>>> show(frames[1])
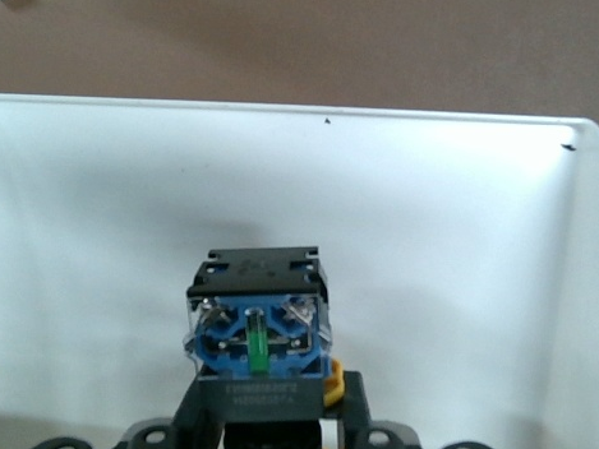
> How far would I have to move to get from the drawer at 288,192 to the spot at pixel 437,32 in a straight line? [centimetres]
23.5 cm.
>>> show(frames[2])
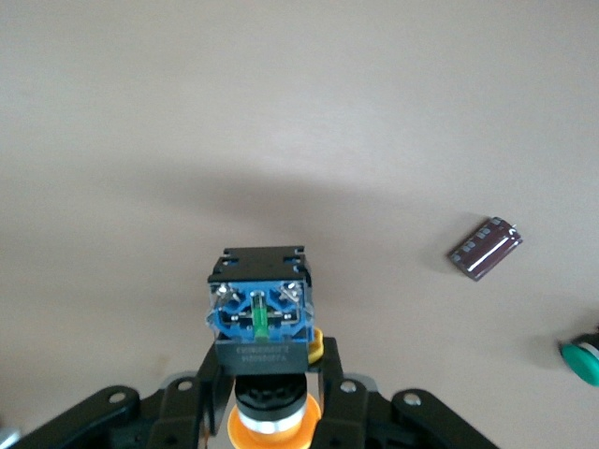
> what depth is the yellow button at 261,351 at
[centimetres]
12.9 cm.
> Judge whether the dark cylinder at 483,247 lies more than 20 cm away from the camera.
Yep.
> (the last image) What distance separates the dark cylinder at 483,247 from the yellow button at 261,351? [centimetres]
23.7 cm.
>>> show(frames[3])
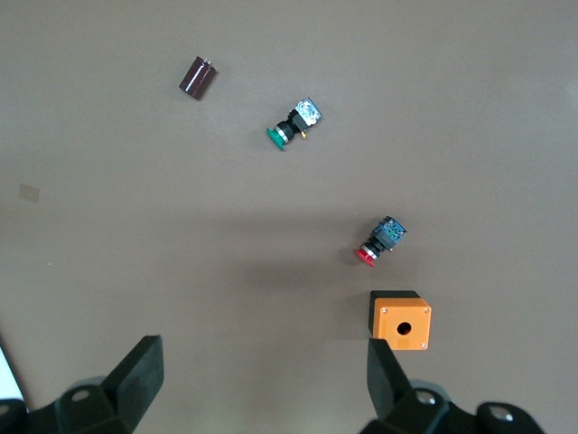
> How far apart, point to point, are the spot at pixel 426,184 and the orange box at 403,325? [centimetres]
22.2 cm.
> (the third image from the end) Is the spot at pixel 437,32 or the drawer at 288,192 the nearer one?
The drawer at 288,192.
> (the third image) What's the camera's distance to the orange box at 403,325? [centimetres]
54.2 cm.
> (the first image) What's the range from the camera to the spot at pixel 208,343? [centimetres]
12.8 cm.
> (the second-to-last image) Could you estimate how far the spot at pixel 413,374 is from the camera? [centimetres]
34.2 cm.
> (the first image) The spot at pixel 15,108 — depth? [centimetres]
22.0 cm.
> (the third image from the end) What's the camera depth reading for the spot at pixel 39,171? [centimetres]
23.0 cm.
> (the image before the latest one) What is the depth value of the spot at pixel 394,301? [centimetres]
32.9 cm.
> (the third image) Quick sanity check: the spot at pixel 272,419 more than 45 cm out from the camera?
Yep.
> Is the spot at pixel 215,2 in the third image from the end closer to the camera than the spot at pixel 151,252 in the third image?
Yep.
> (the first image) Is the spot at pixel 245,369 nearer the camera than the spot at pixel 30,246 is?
Yep.
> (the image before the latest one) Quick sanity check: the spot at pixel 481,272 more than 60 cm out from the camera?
Nope.
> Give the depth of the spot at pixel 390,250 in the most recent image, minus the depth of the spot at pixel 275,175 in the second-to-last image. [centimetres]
23.0 cm.
